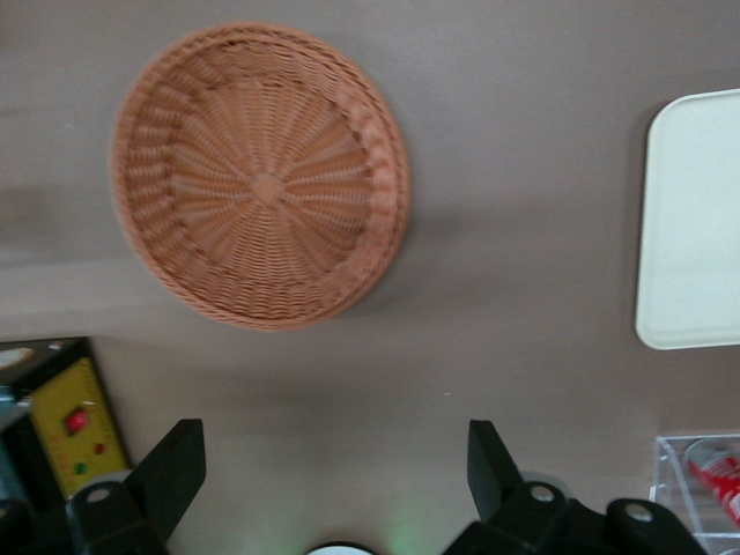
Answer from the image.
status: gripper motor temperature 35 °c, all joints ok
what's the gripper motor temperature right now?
35 °c
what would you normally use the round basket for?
it's normally used for holding or serving things like bread or fruit.
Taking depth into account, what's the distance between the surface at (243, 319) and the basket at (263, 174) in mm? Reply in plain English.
Between the surface at (243, 319) and the basket at (263, 174), the distance is 157 millimetres.
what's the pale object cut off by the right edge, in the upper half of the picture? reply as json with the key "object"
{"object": "white tray"}
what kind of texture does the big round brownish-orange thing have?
it has a woven wicker texture with strands spreading out from the center.
